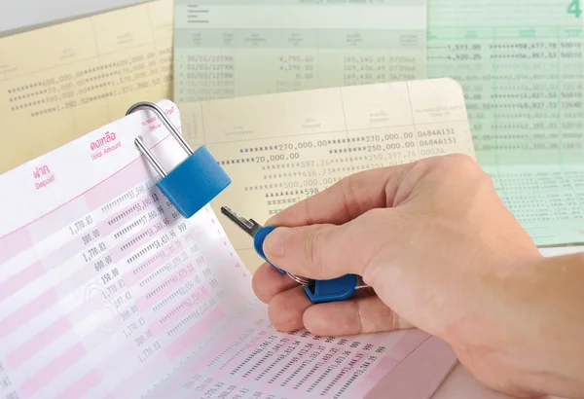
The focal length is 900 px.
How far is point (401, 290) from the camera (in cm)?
33.9
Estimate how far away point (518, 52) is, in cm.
53.1
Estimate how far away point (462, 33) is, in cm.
53.1
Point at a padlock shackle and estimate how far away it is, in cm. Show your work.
Pixel: (164, 122)
Edge pixels: (136, 102), (193, 151)
Size in pixels = sqrt((193 - 136)^2 + (151 - 102)^2) = 75 px
True size ≈ 3.1 cm
Distance = focal length * true size / size in pixels = 900 * 3.1 / 75 = 37.2 cm
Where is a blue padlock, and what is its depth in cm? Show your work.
Pixel: (187, 173)
Edge pixels: (137, 103), (207, 202)
Size in pixels = sqrt((207 - 137)^2 + (202 - 103)^2) = 121 px
True size ≈ 5.0 cm
Distance = focal length * true size / size in pixels = 900 * 5.0 / 121 = 37.2 cm
